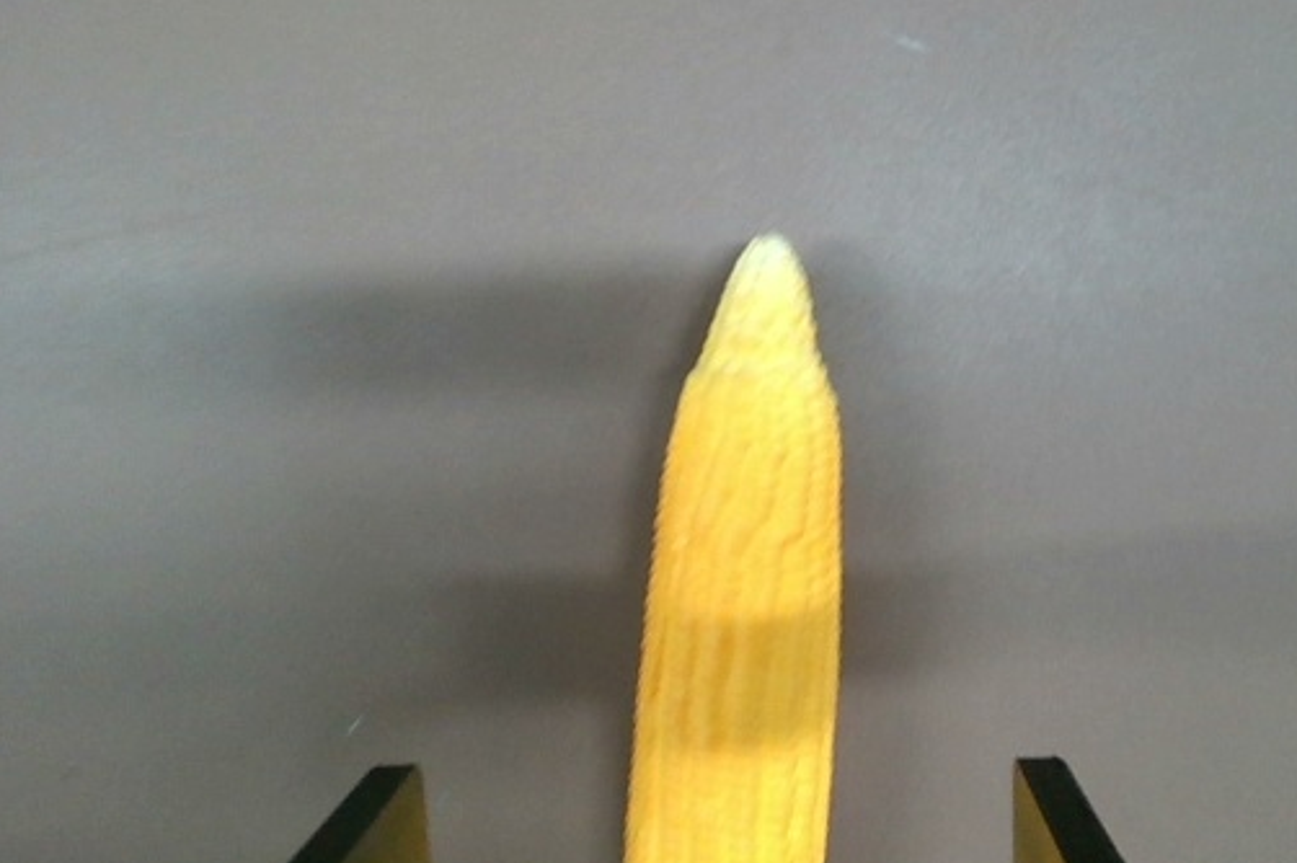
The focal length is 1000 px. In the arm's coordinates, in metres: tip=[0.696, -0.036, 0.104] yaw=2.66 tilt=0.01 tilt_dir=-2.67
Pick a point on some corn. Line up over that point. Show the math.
Corn: at (740, 662)
Spot straight below the gripper: (737, 645)
Gap right in the image ≈ 0.001 m
Gap up in the image ≈ -0.004 m
Image right, in the arm's axes = (cos(yaw), sin(yaw)) = (cos(2.66), sin(2.66)) = (-0.886, 0.463)
Image up, in the arm's axes = (-sin(yaw), cos(yaw)) = (-0.463, -0.886)
Move = gap right · image right + gap up · image up = 0.001 · (-0.886, 0.463) + (-0.004) · (-0.463, -0.886) = (0.001, 0.004) m
New position = tip + move = (0.696, -0.036) + (0.001, 0.004) = (0.697, -0.032) m
Distance to move = √(0.001² + 0.004²) = 0.004 m
Lined up to begin with (within 0.02 m)? 0.004 < 0.02, so yes
